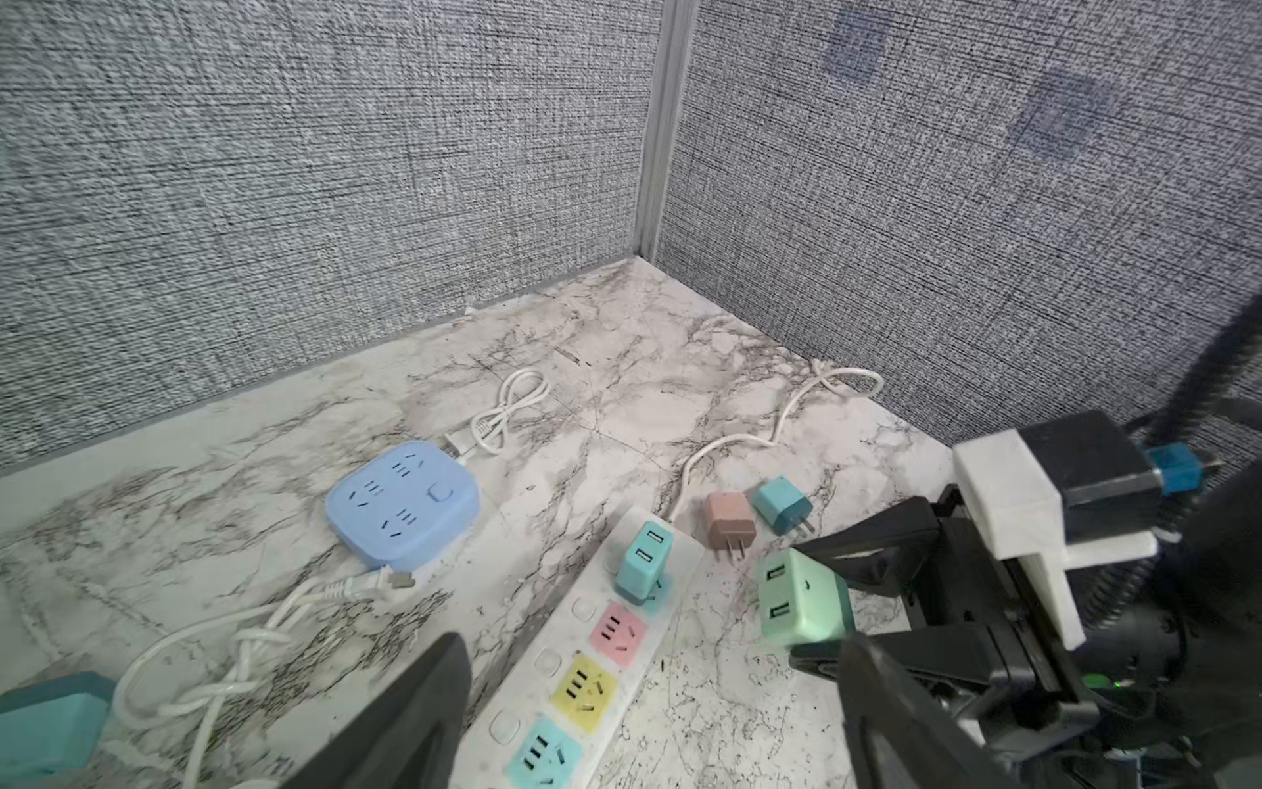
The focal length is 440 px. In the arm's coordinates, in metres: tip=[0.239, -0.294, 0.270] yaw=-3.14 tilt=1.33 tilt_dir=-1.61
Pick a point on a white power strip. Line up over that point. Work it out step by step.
White power strip: at (541, 735)
Spot straight below the gripper: below the image
Gap right in the image ≈ -0.024 m
Gap up in the image ≈ 0.038 m
Image right, in the arm's axes = (cos(yaw), sin(yaw)) = (cos(-3.14), sin(-3.14)) = (-1.000, -0.002)
Image up, in the arm's axes = (-sin(yaw), cos(yaw)) = (0.002, -1.000)
Move = gap right × image right + gap up × image up = -0.024 × (-1.000, -0.002) + 0.038 × (0.002, -1.000) = (0.024, -0.038) m
Target = tip + move = (0.239, -0.294) + (0.024, -0.038) = (0.263, -0.332) m
Length of the move = √(0.024² + (-0.038)²) = 0.045 m
Already lined up (within 0.02 m)? 0.045 ≥ 0.02, so no
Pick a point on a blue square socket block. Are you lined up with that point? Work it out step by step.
Blue square socket block: at (401, 507)
Spot straight below the gripper: below the image
Gap right in the image ≈ -0.160 m
Gap up in the image ≈ 0.176 m
Image right, in the arm's axes = (cos(yaw), sin(yaw)) = (cos(-3.14), sin(-3.14)) = (-1.000, -0.002)
Image up, in the arm's axes = (-sin(yaw), cos(yaw)) = (0.002, -1.000)
Move = gap right × image right + gap up × image up = -0.160 × (-1.000, -0.002) + 0.176 × (0.002, -1.000) = (0.160, -0.176) m
Target = tip + move = (0.239, -0.294) + (0.160, -0.176) = (0.399, -0.470) m
Length of the move = √(0.160² + (-0.176)²) = 0.238 m
Lined up (within 0.02 m)? 0.238 ≥ 0.02, so no
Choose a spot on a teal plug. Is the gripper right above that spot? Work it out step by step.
Teal plug: at (804, 596)
Spot straight below the gripper: below the image
Gap right in the image ≈ 0.088 m
Gap up in the image ≈ 0.059 m
Image right, in the arm's axes = (cos(yaw), sin(yaw)) = (cos(-3.14), sin(-3.14)) = (-1.000, -0.002)
Image up, in the arm's axes = (-sin(yaw), cos(yaw)) = (0.002, -1.000)
Move = gap right × image right + gap up × image up = 0.088 × (-1.000, -0.002) + 0.059 × (0.002, -1.000) = (-0.088, -0.059) m
Target = tip + move = (0.239, -0.294) + (-0.088, -0.059) = (0.151, -0.353) m
Length of the move = √((-0.088)² + (-0.059)²) = 0.106 m
Lined up (within 0.02 m)? 0.106 ≥ 0.02, so no
